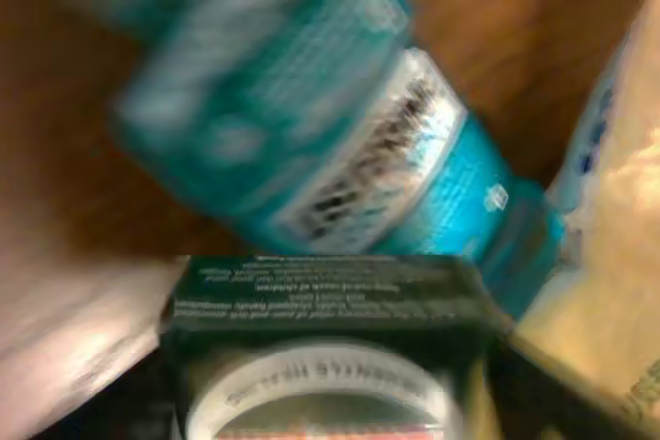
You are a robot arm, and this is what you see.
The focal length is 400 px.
Along the hand's own axes, what displacement gets it to the white printed label seen at (377, 150)?
[1] right 1.3 cm / down 4.6 cm / forward 2.2 cm
[2] right 1.3 cm / up 4.6 cm / forward 2.2 cm
[2]
How far does the round white label seen at (326, 367) sit to either side of the jaws, in cm?
right 0.1 cm
